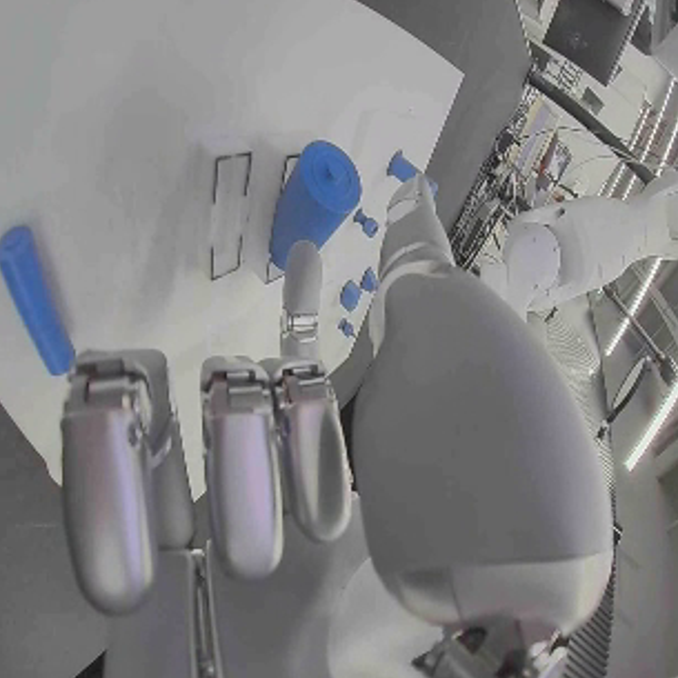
Query: What's the depth of the blue cylinder in this frame? No need to be exact. Don't use digits.
Result: Thirteen centimetres
Query: From the image, estimate how long the blue cylinder really is. No need to be exact. Don't use digits.
Result: Six centimetres
Query: Can you tell whether the blue cylinder is broader than 2 centimetres? (yes/no)
Result: Yes
